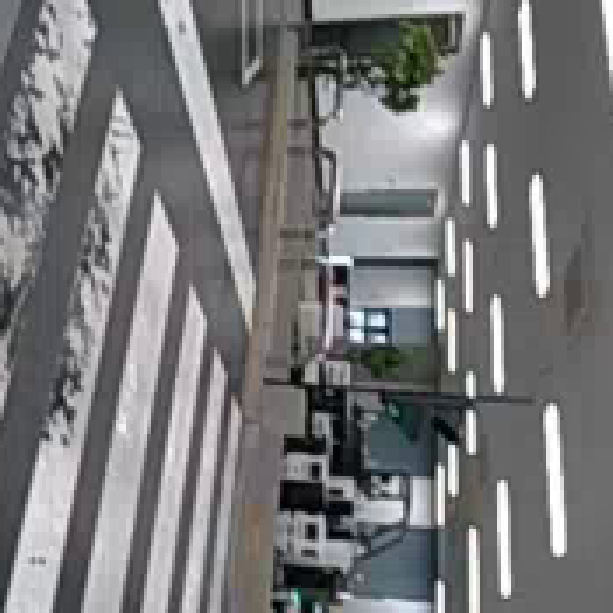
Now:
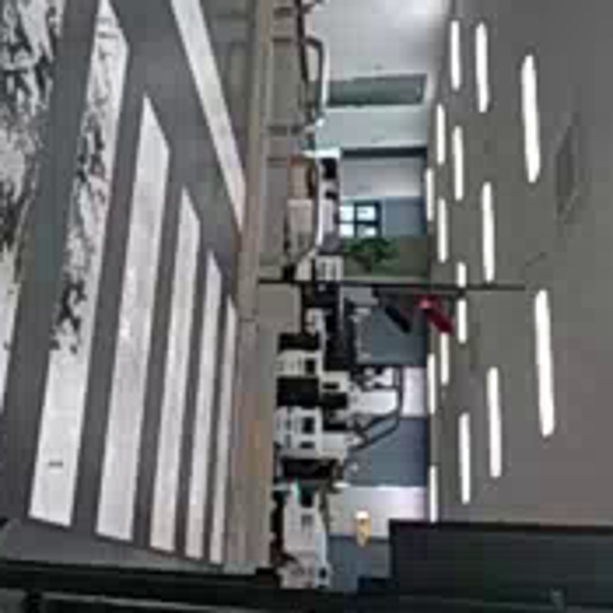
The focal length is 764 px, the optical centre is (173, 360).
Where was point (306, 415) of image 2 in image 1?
[309, 521]
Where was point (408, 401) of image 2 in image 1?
[415, 511]
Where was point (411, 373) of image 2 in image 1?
[419, 482]
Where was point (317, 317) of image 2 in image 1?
[323, 421]
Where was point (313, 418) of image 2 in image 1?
[317, 525]
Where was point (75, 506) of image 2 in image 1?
[55, 607]
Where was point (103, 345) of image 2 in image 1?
[97, 438]
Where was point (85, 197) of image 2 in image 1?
[88, 288]
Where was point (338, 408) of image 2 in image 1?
[342, 515]
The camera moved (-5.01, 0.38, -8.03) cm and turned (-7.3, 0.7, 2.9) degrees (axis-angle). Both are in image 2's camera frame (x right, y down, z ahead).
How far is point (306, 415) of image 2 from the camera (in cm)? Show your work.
Same point in image 1: (309, 521)
Lens distortion: small
Without the rotation = (309, 521) rotated by (7.3, -0.7, -2.9) degrees = (302, 415)
Shift in x = 302 - 306 = -4 px, too small to triangulate
Estimated depth ≈ 941.0 cm
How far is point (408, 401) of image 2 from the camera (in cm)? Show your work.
Same point in image 1: (415, 511)
Lens distortion: small
Without the rotation = (415, 511) rotated by (7.3, -0.7, -2.9) degrees = (406, 400)
Shift in x = 406 - 408 = -2 px, too small to triangulate
Estimated depth ≈ 1107.9 cm
